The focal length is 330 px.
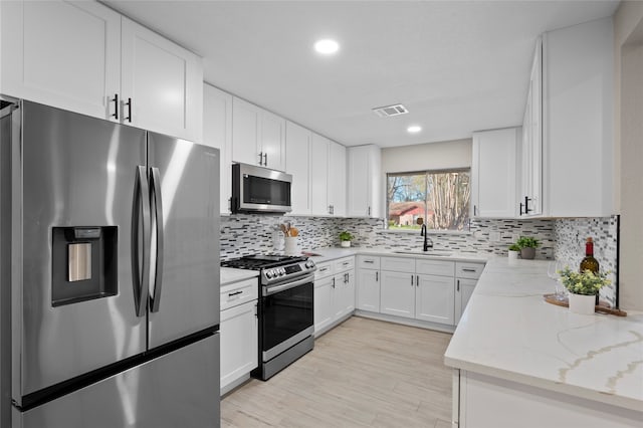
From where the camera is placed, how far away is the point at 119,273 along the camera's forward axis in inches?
57.7

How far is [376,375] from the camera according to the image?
2762mm

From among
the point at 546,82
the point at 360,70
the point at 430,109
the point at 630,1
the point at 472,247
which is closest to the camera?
the point at 630,1

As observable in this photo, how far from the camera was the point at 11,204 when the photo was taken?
1204 mm

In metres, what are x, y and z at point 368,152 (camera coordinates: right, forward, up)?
(0.65, 4.68, 0.86)

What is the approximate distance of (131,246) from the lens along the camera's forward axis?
4.97ft

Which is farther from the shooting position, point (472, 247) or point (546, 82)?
point (472, 247)

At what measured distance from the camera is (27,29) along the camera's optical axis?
1.36 metres

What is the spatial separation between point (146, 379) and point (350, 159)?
382 centimetres

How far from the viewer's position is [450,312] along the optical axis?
3.80m

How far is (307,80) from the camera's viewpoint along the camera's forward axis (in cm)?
252

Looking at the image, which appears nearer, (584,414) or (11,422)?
(584,414)

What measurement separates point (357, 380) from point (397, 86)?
2351 millimetres

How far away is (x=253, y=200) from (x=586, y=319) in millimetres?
2312

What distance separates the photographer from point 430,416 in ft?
7.23

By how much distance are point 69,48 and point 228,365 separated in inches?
80.8

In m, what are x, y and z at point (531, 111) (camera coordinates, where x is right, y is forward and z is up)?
(1.42, 2.25, 0.69)

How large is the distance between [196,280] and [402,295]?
2.86 meters

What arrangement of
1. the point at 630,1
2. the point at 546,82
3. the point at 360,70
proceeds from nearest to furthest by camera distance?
1. the point at 630,1
2. the point at 546,82
3. the point at 360,70

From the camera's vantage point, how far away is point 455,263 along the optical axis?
12.5ft

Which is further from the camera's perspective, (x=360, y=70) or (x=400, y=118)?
(x=400, y=118)

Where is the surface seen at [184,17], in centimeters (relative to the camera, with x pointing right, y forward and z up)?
(-71, 174, 102)

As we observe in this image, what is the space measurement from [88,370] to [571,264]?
326cm
